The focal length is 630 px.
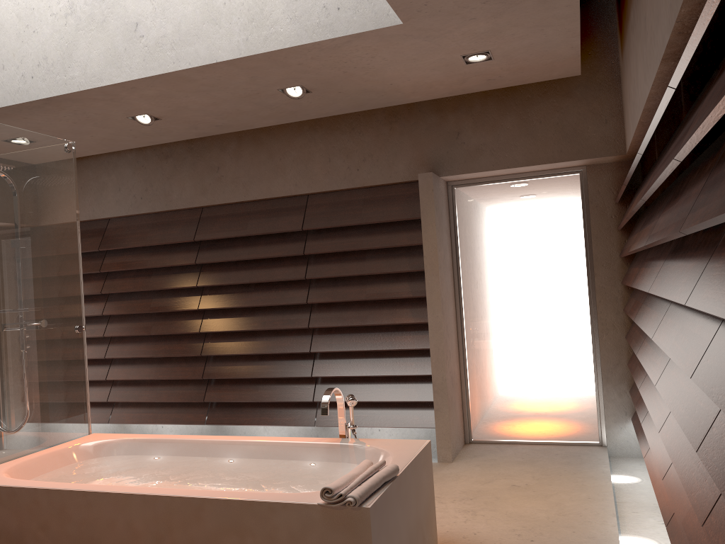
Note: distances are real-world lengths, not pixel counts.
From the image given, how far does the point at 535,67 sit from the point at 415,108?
1056mm

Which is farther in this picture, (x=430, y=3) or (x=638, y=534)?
(x=638, y=534)

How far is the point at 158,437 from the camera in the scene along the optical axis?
3410 mm

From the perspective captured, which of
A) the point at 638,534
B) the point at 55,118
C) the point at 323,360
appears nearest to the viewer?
the point at 638,534

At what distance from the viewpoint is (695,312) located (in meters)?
1.96

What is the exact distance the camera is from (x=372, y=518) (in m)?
2.15

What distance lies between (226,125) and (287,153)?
55 centimetres

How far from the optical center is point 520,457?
4324mm

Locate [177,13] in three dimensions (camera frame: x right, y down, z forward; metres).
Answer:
(-1.02, -1.42, 3.46)

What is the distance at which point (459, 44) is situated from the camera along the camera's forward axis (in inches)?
132

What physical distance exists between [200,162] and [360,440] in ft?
10.2

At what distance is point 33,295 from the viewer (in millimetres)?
3329

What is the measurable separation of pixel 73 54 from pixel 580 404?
4052 millimetres

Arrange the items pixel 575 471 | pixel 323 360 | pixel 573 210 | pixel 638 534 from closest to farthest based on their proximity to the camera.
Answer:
pixel 638 534
pixel 575 471
pixel 573 210
pixel 323 360

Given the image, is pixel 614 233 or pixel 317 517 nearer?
pixel 317 517

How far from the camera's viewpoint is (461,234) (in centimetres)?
480

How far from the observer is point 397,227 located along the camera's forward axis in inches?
184

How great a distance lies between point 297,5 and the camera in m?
3.22

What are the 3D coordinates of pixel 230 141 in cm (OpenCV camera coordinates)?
(-108, -107, 515)

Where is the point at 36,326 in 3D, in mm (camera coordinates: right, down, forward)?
(-1730, 291, 3332)

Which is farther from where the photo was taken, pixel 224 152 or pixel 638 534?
pixel 224 152

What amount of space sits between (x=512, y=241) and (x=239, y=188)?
7.25 ft

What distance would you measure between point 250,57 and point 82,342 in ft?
6.16
